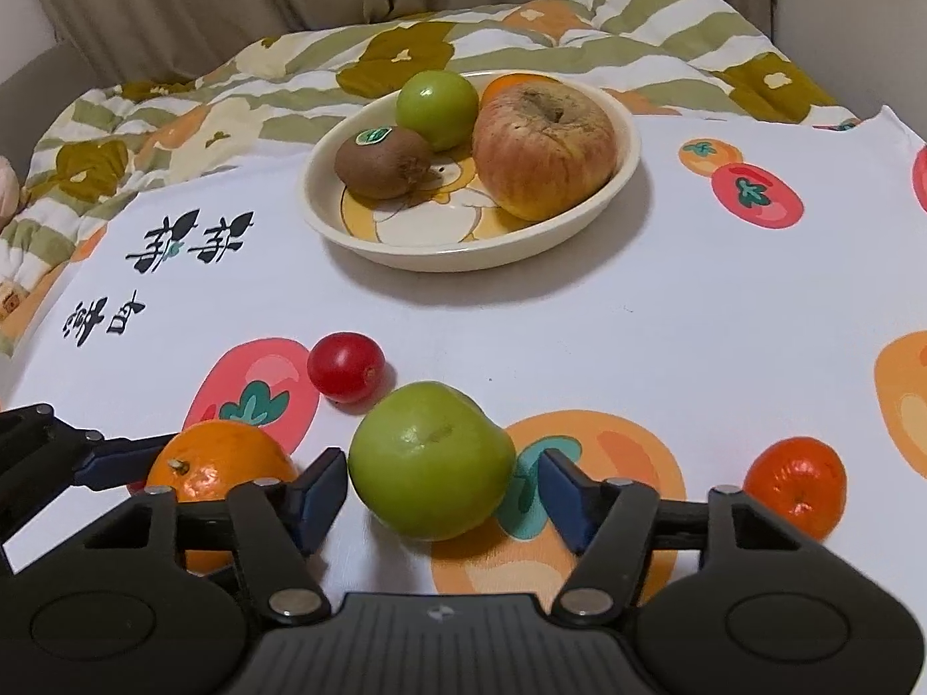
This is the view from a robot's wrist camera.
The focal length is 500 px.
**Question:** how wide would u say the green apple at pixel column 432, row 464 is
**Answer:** To grasp the green apple at pixel column 432, row 464, the gripper must open about 4.6 centimeters.

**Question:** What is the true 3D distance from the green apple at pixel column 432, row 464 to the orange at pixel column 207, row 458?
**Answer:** In the real scene, the green apple at pixel column 432, row 464 and the orange at pixel column 207, row 458 are separated by 7.8 centimeters, point to point.

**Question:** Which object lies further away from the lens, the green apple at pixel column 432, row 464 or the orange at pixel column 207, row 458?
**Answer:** Measured from the camera, the farther of the green apple at pixel column 432, row 464 and the orange at pixel column 207, row 458 is the orange.

